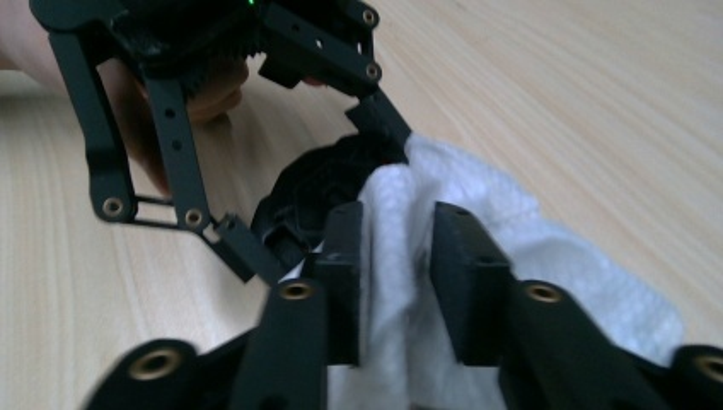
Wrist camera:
How far back is the spot at pixel (77, 149) relative to the white wipe seen at (396, 257), as seen by the camera? In centimeters, please. Number only. 11.9
Determine the distance from the spot at pixel (77, 149) to the white wipe seen at (396, 257). In centimeters, please. Number only. 21.1
Which is closer to where the photo was taken from, the spot at pixel (515, 340) or the spot at pixel (120, 185)? spot at pixel (515, 340)
How far does the spot at pixel (96, 330) lie from the point of view of this shot? In centimeters, please. Number only. 15.0
Range to the spot at pixel (87, 357)? In centimeters, please. Number only. 14.4
